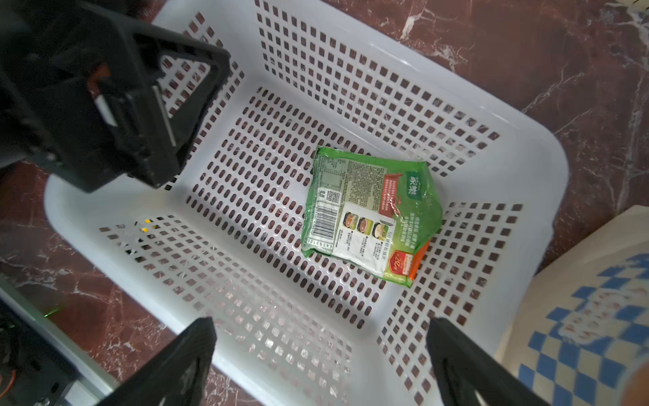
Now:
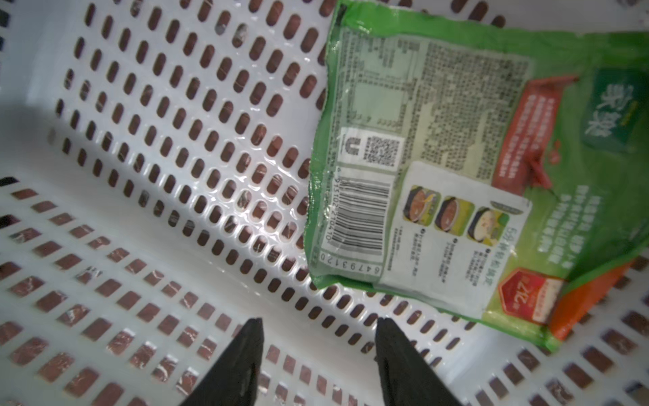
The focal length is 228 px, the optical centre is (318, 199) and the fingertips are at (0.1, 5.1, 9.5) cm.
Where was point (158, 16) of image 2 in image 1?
[244, 155]
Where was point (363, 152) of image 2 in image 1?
[326, 196]
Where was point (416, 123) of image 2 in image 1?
[346, 187]
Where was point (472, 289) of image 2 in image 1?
[376, 261]
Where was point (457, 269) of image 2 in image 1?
[368, 250]
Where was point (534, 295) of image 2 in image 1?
[402, 262]
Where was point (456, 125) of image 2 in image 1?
[362, 189]
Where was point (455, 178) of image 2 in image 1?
[364, 209]
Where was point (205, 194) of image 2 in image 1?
[254, 222]
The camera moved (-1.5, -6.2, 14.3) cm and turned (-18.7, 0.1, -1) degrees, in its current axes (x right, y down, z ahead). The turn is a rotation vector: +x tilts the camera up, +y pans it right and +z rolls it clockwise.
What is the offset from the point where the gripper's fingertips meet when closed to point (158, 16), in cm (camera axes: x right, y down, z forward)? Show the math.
Same point in image 1: (244, 155)
Lens distortion: small
With the camera's turn undone = (244, 155) rotated by (18.7, -0.1, 1) degrees = (235, 68)
Disparity in x = 235 - 158 = 77 px
Pixels from centre = 235 - 318 = -83 px
Depth = (focal length · move right - pixels from centre · move ahead) / disparity = (228 · (-1.5) - (-83) · 14.3) / 77 = (-342 - (-1186.9)) / 77 = 844.9 / 77 = 11.0 cm
Right of the camera ≈ -7.8 cm
Down from the camera ≈ -8.2 cm
From the fingertips = (right, down, depth) - fingertips = (-7.8, -8.2, 11.0) - (0.1, 5.1, 9.5) = (-7.9, -13.3, 1.5) cm
Between the fingers? no
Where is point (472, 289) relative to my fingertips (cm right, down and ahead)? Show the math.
Same point in image 1: (376, 261)
Lens distortion: small
With the camera's turn undone = (376, 261) rotated by (18.7, -0.1, 1) degrees = (373, 186)
Disparity in y = 186 - 289 = -103 px
Pixels from centre = 186 - 199 = -13 px
Depth = (focal length · move down - pixels from centre · move ahead) / disparity = (228 · (-6.2) - (-13) · 14.3) / (-103) = (-1413.6 - (-185.9)) / (-103) = -1227.7 / (-103) = 11.9 cm
Right of the camera ≈ 8.0 cm
Down from the camera ≈ 4.3 cm
From the fingertips = (right, down, depth) - fingertips = (8.0, 4.3, 11.9) - (0.1, 5.1, 9.5) = (7.9, -0.8, 2.4) cm
Between the fingers? no
